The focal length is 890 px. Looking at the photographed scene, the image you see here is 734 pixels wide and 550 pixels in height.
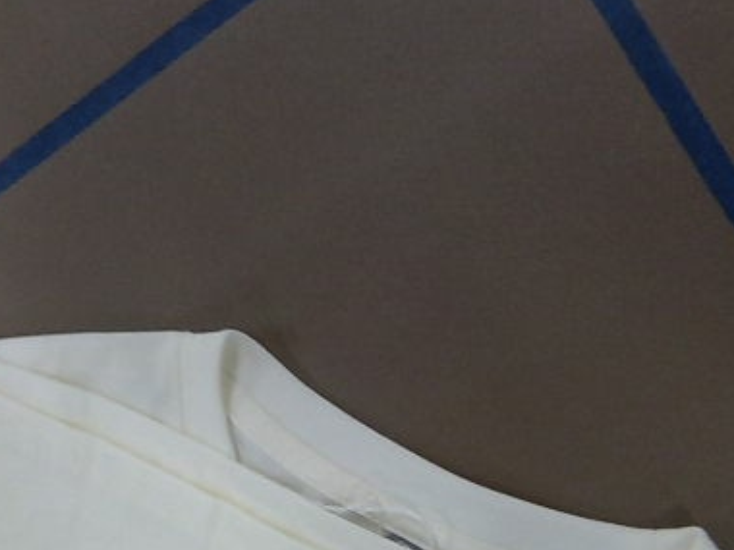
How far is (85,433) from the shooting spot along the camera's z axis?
0.328 metres

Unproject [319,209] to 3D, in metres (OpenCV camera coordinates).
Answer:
(-0.016, -0.022, 0.309)

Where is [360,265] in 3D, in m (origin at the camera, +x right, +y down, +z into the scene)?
(-0.002, -0.003, 0.306)

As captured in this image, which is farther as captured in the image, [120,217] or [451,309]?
[120,217]

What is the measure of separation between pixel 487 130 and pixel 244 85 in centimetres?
8.6

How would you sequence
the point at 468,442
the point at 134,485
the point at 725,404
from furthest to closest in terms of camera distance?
1. the point at 134,485
2. the point at 468,442
3. the point at 725,404

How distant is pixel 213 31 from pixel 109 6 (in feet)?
0.134

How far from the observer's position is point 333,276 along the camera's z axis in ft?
1.012

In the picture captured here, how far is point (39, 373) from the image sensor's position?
33.0 cm

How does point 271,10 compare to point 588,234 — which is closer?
point 588,234

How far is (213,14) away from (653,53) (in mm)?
148

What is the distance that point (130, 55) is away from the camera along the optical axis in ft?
1.060

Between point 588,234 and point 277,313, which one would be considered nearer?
point 588,234

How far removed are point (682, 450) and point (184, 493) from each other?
17.2 cm

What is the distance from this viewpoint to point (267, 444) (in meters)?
0.309

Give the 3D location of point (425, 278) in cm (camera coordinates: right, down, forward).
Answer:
(2.0, 0.1, 30.1)

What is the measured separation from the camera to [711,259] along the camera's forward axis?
27.8 cm

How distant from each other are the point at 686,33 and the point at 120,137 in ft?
0.637

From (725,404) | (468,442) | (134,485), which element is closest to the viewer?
(725,404)

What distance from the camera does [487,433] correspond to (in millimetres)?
297

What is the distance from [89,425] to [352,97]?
152 mm

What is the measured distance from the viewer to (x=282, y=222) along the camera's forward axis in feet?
1.024

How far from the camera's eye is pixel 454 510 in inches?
11.80
